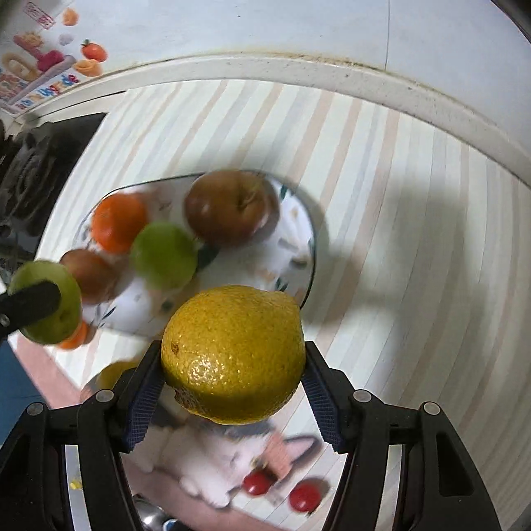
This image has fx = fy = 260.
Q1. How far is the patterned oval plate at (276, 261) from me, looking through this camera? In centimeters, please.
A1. 21.1 centimeters

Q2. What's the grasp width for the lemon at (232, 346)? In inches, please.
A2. 2.2 inches

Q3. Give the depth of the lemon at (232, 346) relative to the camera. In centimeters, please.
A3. 8.4 centimeters

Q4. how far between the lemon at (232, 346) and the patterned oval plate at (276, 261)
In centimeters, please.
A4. 13.7 centimeters

